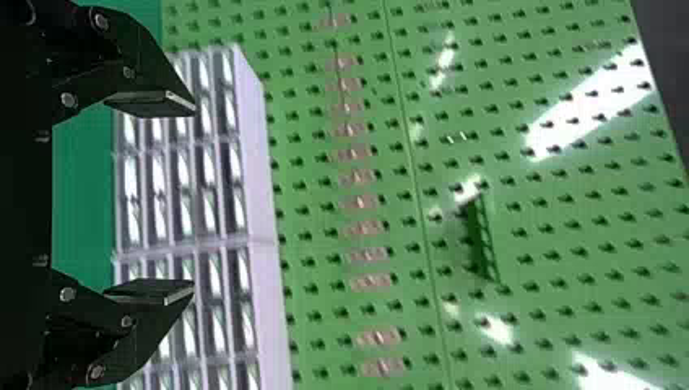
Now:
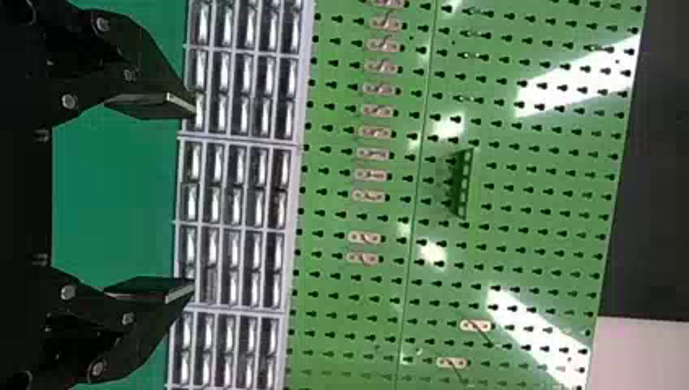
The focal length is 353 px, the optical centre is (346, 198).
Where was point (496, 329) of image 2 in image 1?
out of view
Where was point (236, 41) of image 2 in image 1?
[168, 137]
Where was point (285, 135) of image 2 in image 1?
[237, 229]
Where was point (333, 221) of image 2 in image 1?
[334, 325]
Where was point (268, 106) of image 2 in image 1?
[212, 199]
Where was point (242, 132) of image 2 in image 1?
[187, 236]
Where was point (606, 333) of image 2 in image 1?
out of view
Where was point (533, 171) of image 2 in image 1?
[570, 201]
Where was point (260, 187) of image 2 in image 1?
[217, 302]
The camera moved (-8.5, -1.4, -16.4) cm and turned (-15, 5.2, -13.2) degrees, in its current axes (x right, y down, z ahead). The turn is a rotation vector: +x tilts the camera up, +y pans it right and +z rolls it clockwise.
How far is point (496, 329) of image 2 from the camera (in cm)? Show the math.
In image 1: out of view, so can't triangulate
Depth by eye ≈ 86.8 cm
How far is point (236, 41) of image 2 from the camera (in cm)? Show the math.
In image 1: (168, 137)
Lens distortion: small
With the camera's turn undone = (168, 137) rotated by (15, -5.2, 13.2) degrees = (138, -22)
Disparity in x = 138 - 236 = -98 px
Pixels from centre = 138 - 346 = -208 px
Depth = (focal length * move right - pixels from centre * move ahead) / disparity = (353 * (-8.5) - (-208) * (-16.4)) / (-98) = (-3000.5 - 3411.2) / (-98) = -6411.7 / (-98) = 65.4 cm
